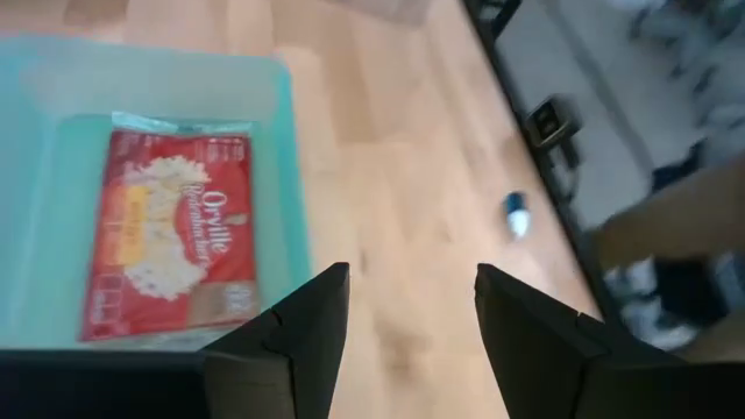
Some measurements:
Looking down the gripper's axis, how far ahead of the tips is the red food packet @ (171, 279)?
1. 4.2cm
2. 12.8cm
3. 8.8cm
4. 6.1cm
2
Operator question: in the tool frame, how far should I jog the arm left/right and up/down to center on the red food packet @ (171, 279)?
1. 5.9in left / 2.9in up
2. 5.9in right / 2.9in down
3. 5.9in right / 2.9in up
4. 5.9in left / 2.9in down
4
